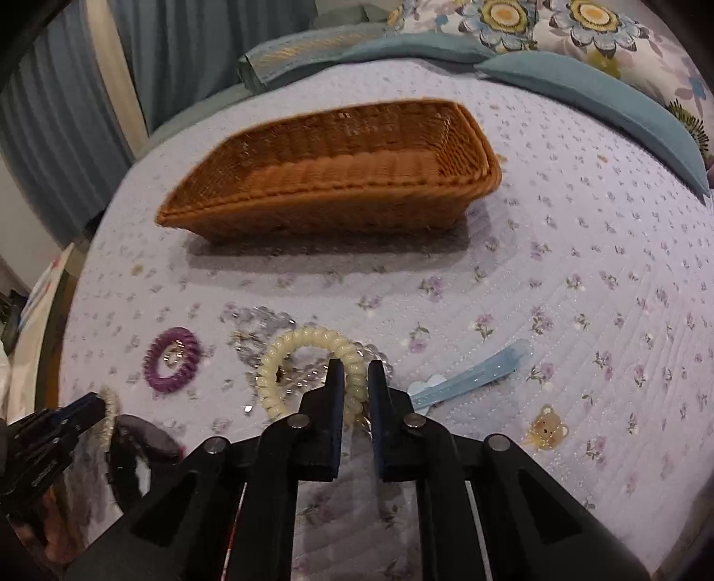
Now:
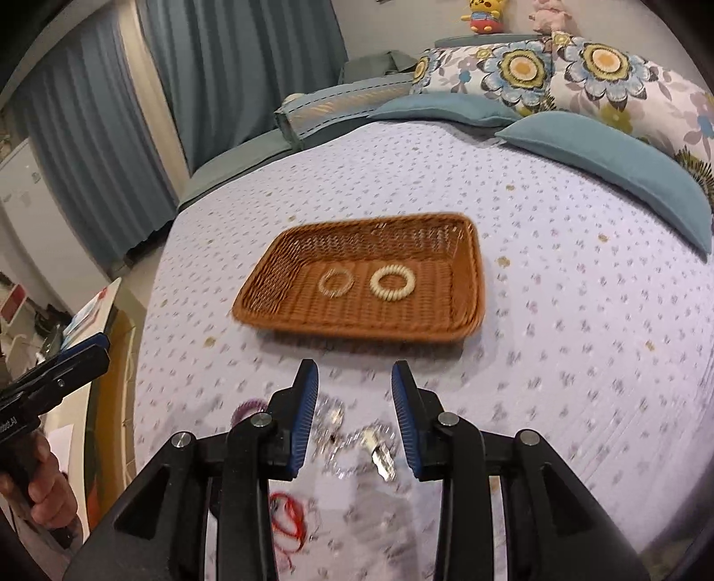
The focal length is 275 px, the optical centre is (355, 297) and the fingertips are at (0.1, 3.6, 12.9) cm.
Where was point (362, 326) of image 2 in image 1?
[324, 189]
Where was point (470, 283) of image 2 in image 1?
[472, 147]
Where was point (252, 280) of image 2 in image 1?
[185, 181]
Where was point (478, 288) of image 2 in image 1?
[485, 148]
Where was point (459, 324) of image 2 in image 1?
[468, 180]
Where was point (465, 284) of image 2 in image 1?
[462, 154]
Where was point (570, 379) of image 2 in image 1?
[613, 281]
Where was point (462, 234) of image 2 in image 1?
[451, 118]
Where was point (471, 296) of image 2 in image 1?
[476, 156]
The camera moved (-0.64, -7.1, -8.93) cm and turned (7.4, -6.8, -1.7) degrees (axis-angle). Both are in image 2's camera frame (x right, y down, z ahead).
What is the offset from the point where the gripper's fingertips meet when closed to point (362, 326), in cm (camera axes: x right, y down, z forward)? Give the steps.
In image 1: (324, 189)
Lens distortion: small
Without the rotation = (324, 189) rotated by (-7.4, 6.8, 1.7) degrees = (360, 228)
Parallax in y = 228 - 326 = -98 px
Pixels from centre = 228 - 297 = -69 px
Depth = (focal length * move down - pixels from centre * move ahead) / parallax = (275 * (-7.1) - (-69) * (-8.93)) / (-98) = (-1952.5 - 616.17) / (-98) = -2568.67 / (-98) = 26.2 cm
Right of the camera = (x - centre x) * depth / focal length = (362 - 355) * 26.2 / 275 = 0.7 cm
Down from the camera = (y - centre y) * depth / focal length = (326 - 297) * 26.2 / 275 = 2.8 cm
From the fingertips = (right, down, depth) - fingertips = (0.7, 2.8, 26.2) - (0.1, 3.6, 12.9) = (0.6, -0.8, 13.3) cm
Between the fingers? no
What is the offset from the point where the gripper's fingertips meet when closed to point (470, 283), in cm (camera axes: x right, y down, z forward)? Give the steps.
In image 1: (472, 147)
Lens distortion: too large to triangulate
Estimated depth ≈ 26.0 cm
Right of the camera ≈ 11.6 cm
Down from the camera ≈ -1.4 cm
From the fingertips = (right, down, depth) - fingertips = (11.6, -1.4, 26.0) - (0.1, 3.6, 12.9) = (11.5, -5.0, 13.1) cm
Between the fingers? no
